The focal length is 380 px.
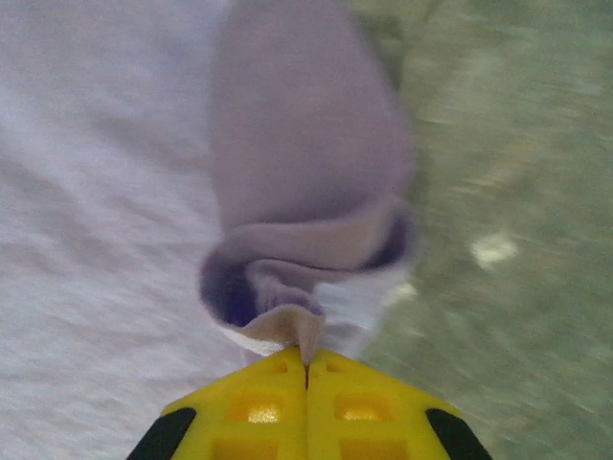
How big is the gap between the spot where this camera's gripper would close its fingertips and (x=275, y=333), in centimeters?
1.4

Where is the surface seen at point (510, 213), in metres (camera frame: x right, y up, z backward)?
(0.053, 0.004, -0.098)

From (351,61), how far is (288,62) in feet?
0.048

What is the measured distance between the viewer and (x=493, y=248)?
102 mm

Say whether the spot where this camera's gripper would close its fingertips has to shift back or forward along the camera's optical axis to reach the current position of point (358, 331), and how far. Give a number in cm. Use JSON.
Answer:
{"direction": "forward", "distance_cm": 2.1}

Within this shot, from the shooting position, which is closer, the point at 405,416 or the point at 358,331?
the point at 405,416

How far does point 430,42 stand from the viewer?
0.084m

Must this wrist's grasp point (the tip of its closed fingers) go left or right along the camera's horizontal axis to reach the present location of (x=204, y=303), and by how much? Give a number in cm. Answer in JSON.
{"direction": "left", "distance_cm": 3.2}

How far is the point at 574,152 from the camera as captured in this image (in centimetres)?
9.1

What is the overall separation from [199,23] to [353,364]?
0.084 metres

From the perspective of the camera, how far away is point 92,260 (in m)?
0.112

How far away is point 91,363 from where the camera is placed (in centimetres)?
12.7

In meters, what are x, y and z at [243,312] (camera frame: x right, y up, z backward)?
(-0.019, -0.024, -0.107)

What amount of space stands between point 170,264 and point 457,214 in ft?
0.271

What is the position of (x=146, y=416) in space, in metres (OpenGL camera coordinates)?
(-0.060, -0.069, -0.135)

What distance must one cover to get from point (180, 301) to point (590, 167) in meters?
0.118

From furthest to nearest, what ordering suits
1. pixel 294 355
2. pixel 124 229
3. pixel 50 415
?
pixel 50 415
pixel 124 229
pixel 294 355

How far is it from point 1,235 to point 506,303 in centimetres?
15.0

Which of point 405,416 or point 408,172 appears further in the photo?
point 408,172

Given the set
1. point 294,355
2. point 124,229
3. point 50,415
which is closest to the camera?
point 294,355

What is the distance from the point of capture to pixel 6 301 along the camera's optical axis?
12.0 centimetres

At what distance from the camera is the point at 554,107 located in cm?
8.7

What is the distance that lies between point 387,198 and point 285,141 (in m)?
0.030

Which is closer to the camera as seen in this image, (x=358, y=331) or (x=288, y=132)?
(x=288, y=132)

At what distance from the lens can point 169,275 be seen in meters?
0.112

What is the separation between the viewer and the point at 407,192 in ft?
0.319

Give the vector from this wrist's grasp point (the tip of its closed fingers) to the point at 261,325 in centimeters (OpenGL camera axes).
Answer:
(-1.3, 0.9, -0.6)
